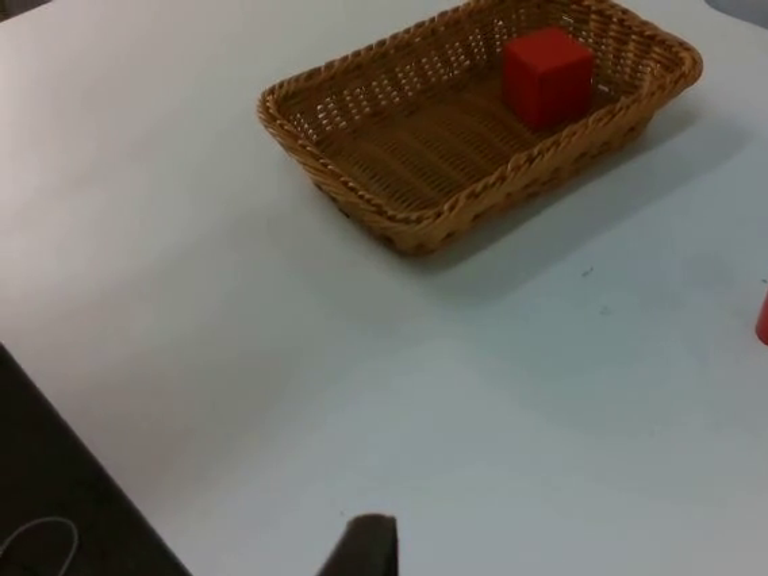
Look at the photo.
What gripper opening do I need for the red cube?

Just about 2.7 in.

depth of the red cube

The depth is 24.1 in.

